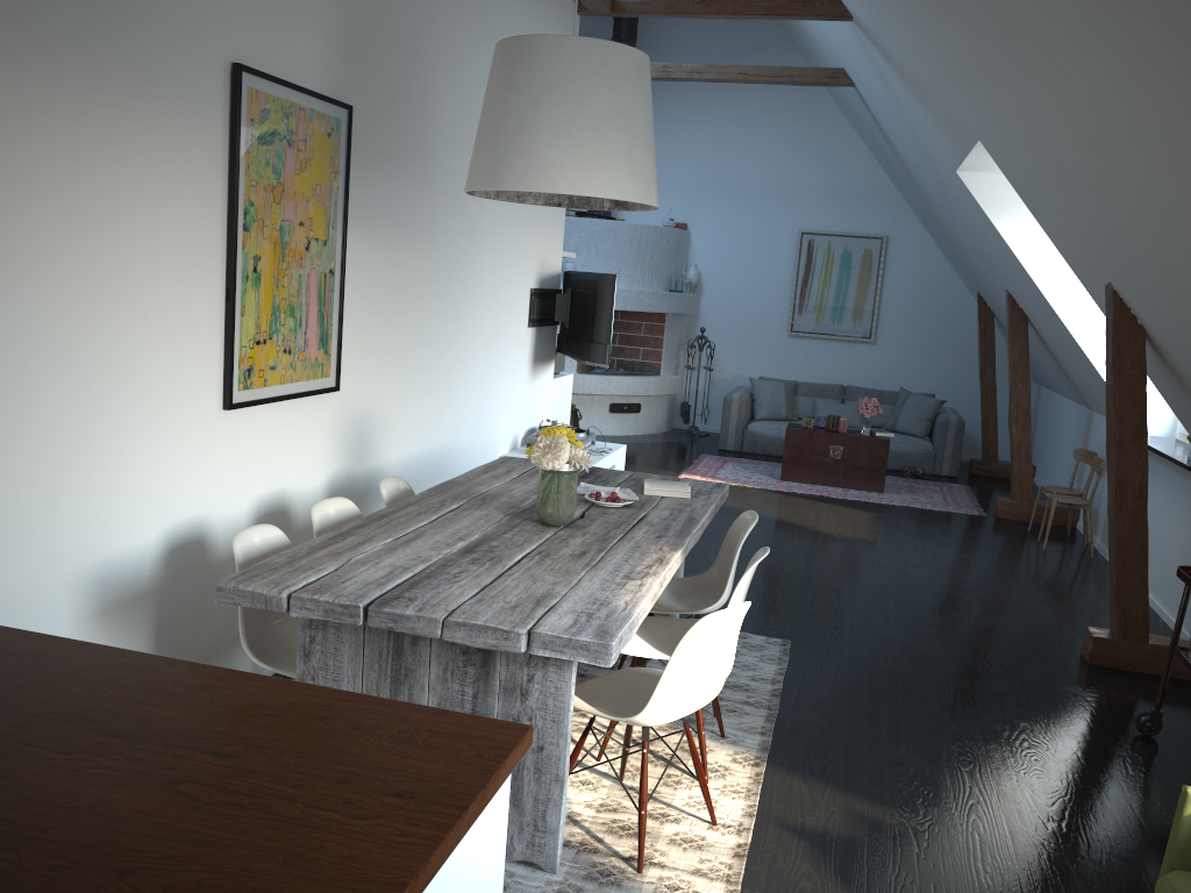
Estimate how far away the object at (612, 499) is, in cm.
423.4
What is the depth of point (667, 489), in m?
4.562
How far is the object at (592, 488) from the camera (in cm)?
444.7
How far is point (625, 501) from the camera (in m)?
4.216
